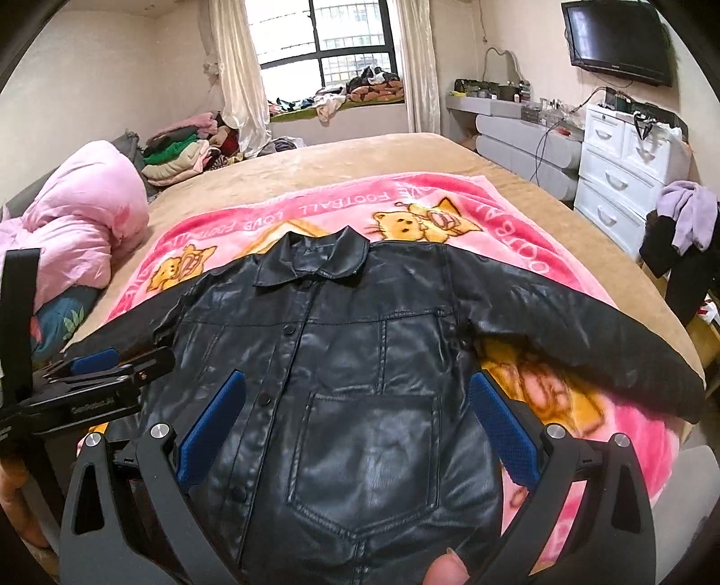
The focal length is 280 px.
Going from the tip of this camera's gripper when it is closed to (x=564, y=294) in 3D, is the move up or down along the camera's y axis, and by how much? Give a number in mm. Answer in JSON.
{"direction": "up", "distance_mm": 39}

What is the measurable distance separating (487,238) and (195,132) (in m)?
2.344

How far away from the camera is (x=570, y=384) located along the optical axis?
0.752 ft

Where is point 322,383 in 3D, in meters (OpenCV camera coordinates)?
(-0.039, 0.097, 0.296)

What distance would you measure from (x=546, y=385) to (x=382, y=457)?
186 mm

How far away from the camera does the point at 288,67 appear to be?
2.402 m

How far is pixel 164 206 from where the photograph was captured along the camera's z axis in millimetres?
1190

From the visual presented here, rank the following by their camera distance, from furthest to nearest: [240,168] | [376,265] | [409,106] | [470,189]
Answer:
[409,106] > [240,168] > [470,189] > [376,265]

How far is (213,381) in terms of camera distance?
309 millimetres

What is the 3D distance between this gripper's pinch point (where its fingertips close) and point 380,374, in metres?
0.176

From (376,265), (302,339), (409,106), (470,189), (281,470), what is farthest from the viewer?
(409,106)

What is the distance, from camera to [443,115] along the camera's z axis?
7.744ft

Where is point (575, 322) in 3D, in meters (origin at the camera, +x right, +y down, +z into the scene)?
(0.264, 0.032, 0.258)

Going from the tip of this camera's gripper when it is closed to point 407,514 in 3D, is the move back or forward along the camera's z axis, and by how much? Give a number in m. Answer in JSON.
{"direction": "forward", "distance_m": 0.038}

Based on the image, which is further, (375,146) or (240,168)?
(240,168)

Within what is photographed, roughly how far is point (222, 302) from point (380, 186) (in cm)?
53.0

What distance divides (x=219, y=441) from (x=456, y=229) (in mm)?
522

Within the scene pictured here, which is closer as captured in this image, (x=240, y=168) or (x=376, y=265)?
(x=376, y=265)

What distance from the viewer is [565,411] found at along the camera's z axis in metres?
0.202

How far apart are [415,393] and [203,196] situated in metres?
1.314

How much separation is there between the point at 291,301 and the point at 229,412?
32.4 centimetres

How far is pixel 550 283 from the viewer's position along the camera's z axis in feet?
0.991

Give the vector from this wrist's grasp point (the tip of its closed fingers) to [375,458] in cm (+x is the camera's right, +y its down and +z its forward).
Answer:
(1.5, 10.8, 8.7)

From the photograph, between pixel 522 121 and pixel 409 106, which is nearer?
pixel 522 121

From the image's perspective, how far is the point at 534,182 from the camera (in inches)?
52.50

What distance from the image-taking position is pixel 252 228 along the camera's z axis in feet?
2.194

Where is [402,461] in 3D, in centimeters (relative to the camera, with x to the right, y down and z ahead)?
(3.9, 14.5, 21.0)
